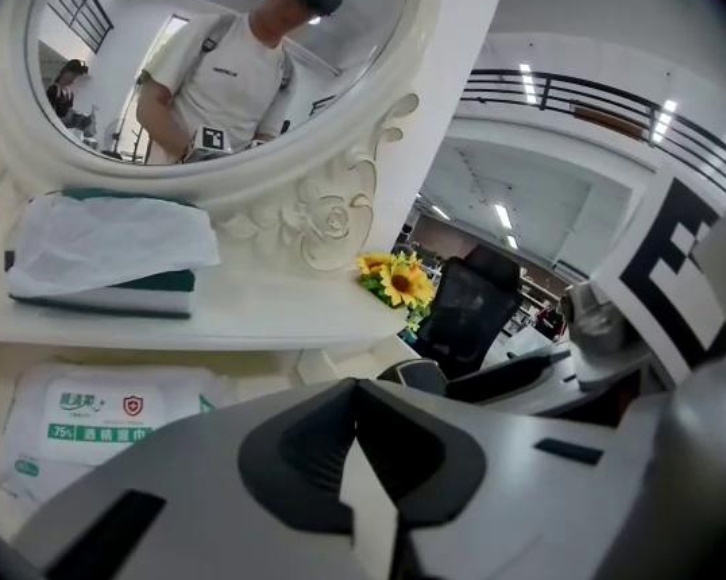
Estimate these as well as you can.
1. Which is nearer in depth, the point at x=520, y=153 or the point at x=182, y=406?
The point at x=182, y=406.
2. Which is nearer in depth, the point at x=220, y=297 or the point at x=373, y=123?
The point at x=220, y=297.
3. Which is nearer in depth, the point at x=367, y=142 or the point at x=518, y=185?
The point at x=367, y=142.
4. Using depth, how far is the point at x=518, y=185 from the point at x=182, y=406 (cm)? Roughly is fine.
415 cm.
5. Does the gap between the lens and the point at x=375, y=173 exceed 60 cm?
Nope.
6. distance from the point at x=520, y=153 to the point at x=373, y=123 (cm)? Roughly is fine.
265 cm.
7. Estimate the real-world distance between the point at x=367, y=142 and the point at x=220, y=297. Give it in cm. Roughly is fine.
26 cm.
